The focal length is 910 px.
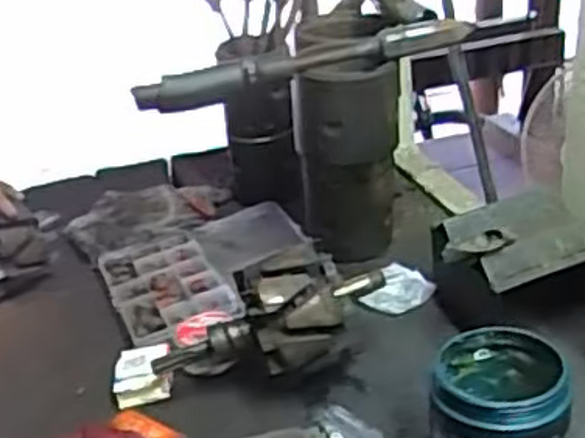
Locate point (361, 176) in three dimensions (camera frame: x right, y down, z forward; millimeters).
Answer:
(66, -41, 861)

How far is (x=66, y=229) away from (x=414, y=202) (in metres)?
0.387

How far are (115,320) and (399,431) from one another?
0.317m

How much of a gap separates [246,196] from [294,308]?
37.0 cm

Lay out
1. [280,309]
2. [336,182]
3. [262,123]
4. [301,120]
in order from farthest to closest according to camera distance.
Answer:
[262,123] → [336,182] → [301,120] → [280,309]

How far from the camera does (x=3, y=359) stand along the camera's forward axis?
2.811ft

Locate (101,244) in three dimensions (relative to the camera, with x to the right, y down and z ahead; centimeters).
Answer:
(-20.2, 2.8, 98.1)

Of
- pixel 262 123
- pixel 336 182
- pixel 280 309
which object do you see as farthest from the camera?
pixel 262 123

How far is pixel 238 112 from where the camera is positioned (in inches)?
42.44

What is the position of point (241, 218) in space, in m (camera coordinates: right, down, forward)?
(-0.054, -0.001, 0.988)

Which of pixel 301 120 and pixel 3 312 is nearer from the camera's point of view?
pixel 301 120

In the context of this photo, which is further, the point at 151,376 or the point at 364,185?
the point at 364,185

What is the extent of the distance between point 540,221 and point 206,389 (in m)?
0.321

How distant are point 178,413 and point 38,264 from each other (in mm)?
278

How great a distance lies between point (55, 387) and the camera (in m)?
0.803

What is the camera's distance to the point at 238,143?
1078mm

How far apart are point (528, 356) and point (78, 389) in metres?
0.392

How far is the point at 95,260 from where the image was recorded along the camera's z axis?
0.970 meters

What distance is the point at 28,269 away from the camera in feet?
3.044

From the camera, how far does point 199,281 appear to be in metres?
0.881

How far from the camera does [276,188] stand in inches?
41.09

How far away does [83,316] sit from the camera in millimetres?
893

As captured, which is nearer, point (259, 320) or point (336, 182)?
point (259, 320)
